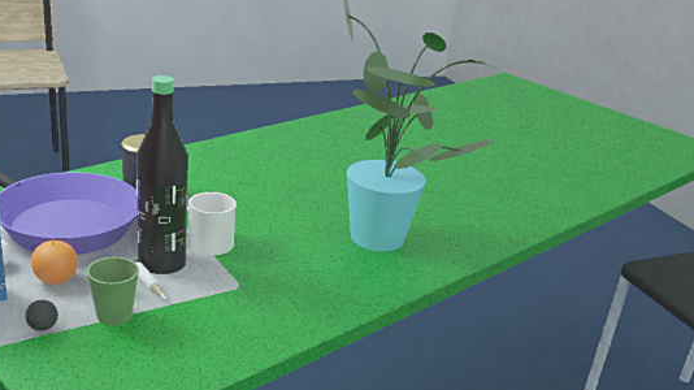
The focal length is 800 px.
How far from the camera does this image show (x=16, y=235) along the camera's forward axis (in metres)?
1.223

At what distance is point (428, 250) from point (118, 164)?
63.4 cm

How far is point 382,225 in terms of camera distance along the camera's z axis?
1.340 metres

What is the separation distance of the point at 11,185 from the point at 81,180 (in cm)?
12.1

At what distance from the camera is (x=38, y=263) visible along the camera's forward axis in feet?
3.726

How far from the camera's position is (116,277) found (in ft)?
3.681

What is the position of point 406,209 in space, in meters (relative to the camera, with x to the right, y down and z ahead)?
(0.097, 0.025, 1.335)

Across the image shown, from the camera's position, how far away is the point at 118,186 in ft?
4.591

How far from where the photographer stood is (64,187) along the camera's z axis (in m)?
1.403

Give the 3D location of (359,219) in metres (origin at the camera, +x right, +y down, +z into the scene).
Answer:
(0.020, 0.041, 1.352)

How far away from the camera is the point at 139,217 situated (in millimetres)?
1199

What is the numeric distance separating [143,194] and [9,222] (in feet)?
0.949

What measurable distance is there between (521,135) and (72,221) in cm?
109.4

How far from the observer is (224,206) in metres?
1.333

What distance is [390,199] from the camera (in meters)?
1.310

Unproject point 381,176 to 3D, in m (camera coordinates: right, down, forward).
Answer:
(0.057, -0.031, 1.359)
